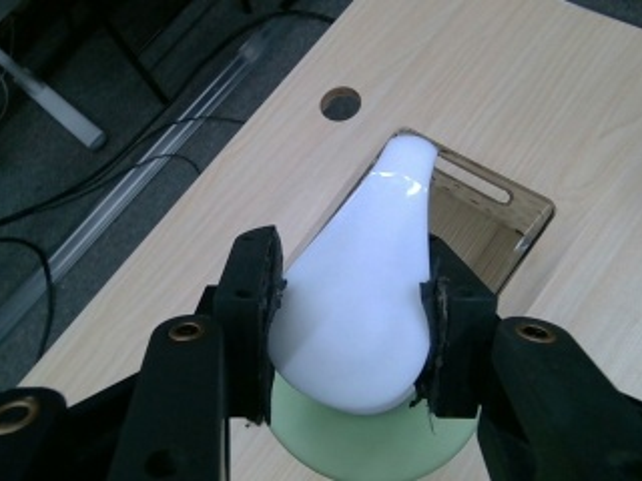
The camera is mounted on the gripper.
Q1. Not the pixel distance, the real one: how far is pixel (450, 155) from the tray at (512, 205)?
A1. 75 millimetres.

Q2. How far does the tray at (512, 205) lie from the point of view of this shot?
A2. 409 millimetres.

Q3. How far is pixel (19, 151) to pixel (179, 301)?
A3. 1296 millimetres.

Q4. How far does the camera sit from pixel (53, 329)?
A4. 1154 millimetres.

